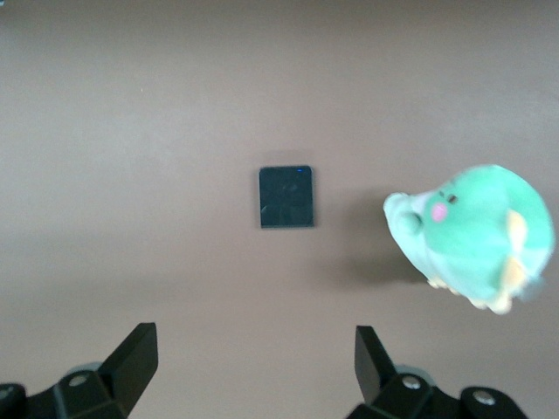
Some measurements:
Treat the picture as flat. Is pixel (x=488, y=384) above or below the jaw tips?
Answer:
Below
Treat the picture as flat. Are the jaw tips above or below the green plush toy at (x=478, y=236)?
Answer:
Below
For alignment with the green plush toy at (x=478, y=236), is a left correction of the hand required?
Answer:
No
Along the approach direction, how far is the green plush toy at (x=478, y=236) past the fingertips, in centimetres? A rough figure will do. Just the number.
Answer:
12
